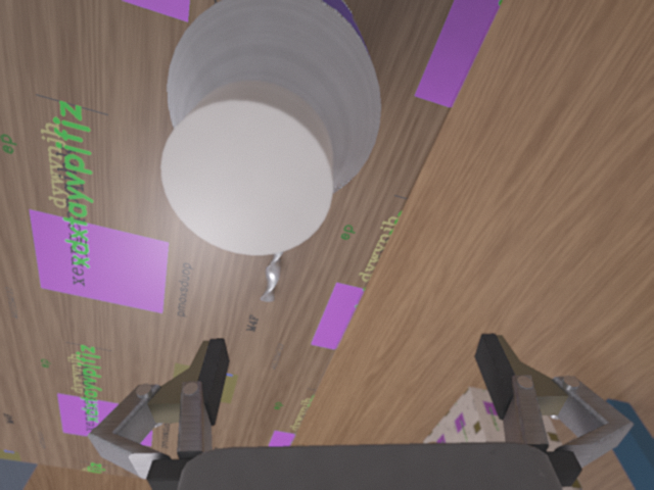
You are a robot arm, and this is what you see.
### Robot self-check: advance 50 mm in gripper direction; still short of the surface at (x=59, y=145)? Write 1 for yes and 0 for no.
1

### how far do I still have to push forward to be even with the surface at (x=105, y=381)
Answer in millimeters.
The surface at (x=105, y=381): 101 mm.

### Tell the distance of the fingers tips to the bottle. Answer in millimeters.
107 mm.

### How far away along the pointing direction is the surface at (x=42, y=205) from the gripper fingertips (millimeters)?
99 mm forward.

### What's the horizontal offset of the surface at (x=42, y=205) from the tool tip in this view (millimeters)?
171 mm to the left, more or less.

